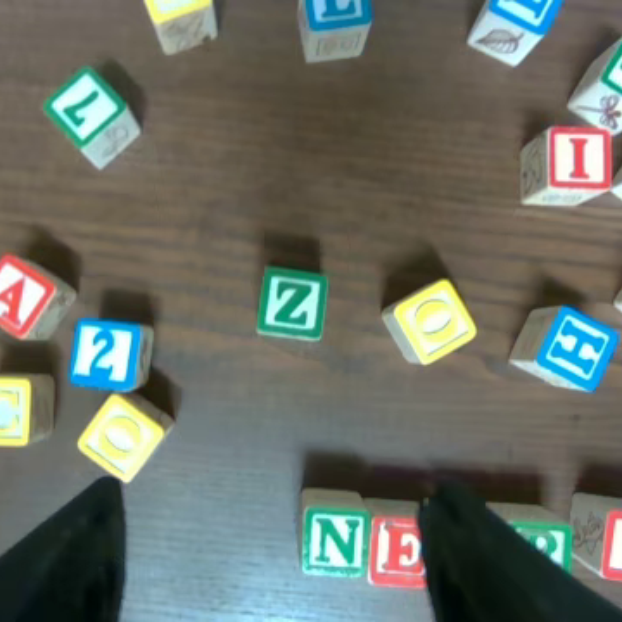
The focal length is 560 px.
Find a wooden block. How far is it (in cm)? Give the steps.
Pixel: (88, 113)
Endpoints: (71, 138), (118, 95)
Span in pixels = √((118 − 71)² + (138 − 95)²) = 64 px
Physical span ≈ 3.0 cm
Depth = focal length × physical span ÷ span in pixels = 560 × 3.0 ÷ 64 = 26.2 cm
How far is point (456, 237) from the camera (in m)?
0.287
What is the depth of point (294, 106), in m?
0.291
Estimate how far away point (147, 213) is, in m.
0.287
